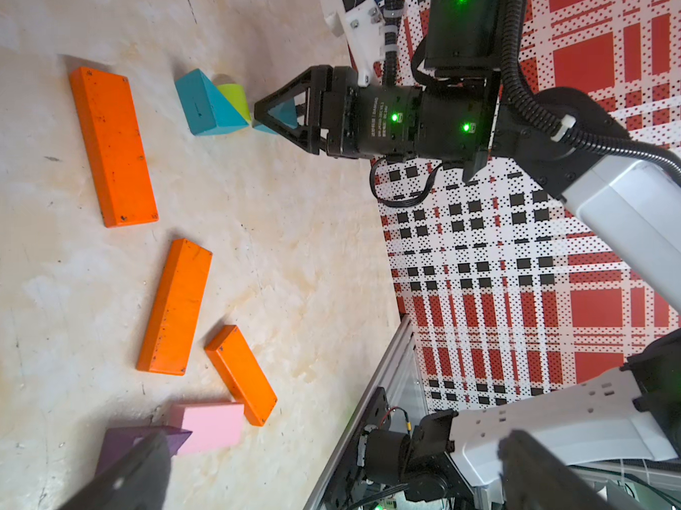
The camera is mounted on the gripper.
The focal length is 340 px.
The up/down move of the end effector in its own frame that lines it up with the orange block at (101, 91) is 79 mm up.
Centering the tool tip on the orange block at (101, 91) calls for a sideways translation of 141 mm left.
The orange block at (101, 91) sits 206 mm from the camera.
